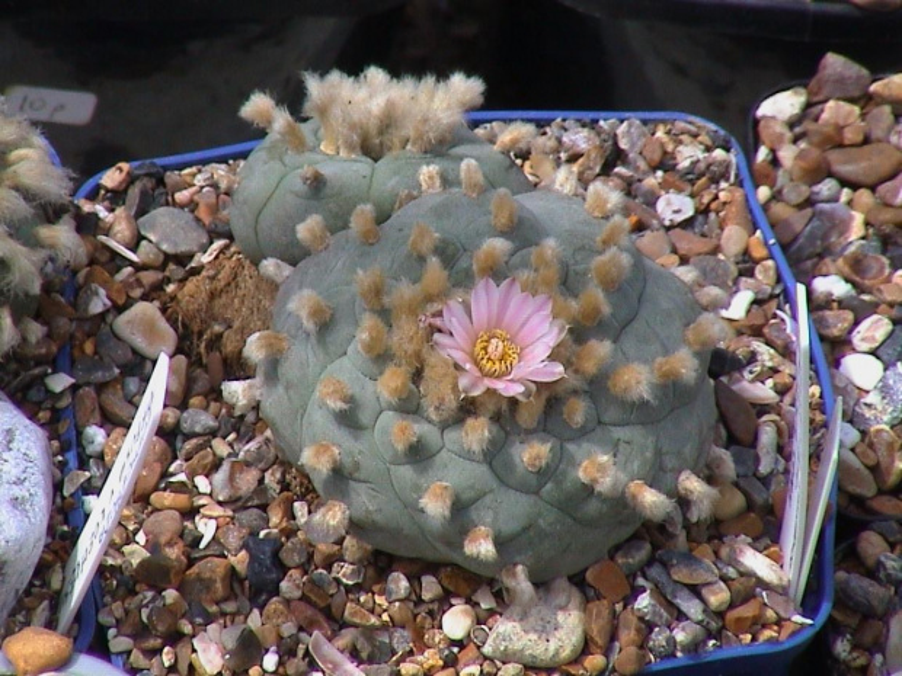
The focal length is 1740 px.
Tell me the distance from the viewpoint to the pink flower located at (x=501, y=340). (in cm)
The pink flower located at (x=501, y=340) sits about 28.3 centimeters away.
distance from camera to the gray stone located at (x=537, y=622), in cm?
Around 30.4 centimeters.
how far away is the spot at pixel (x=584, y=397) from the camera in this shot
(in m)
Close to 0.289 meters.
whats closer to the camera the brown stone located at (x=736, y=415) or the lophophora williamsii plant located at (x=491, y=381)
Pretty sure it's the lophophora williamsii plant.
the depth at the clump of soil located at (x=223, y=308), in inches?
13.7 inches from the camera.
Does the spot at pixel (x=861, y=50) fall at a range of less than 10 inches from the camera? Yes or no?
No
